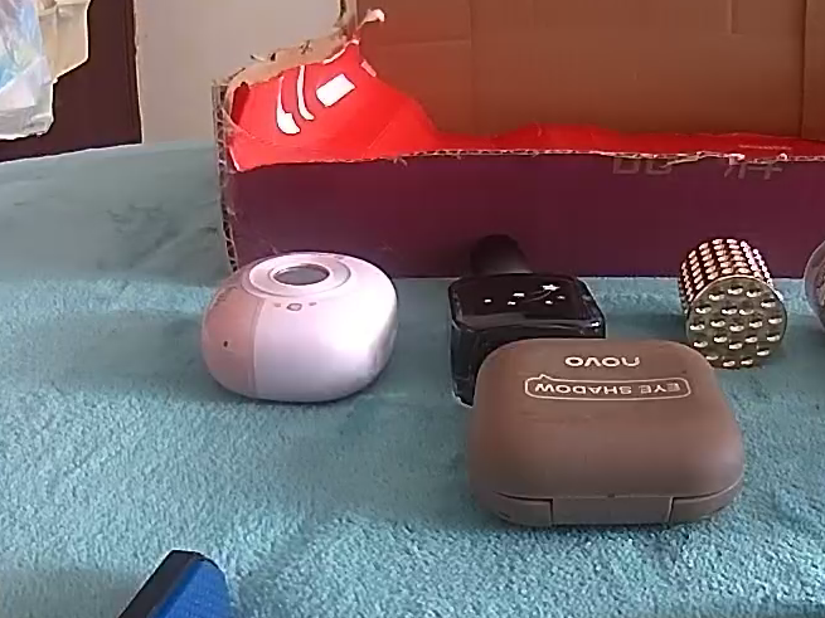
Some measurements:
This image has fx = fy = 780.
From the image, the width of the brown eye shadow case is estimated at 1.8 inches.
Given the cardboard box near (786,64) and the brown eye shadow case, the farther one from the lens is the cardboard box.
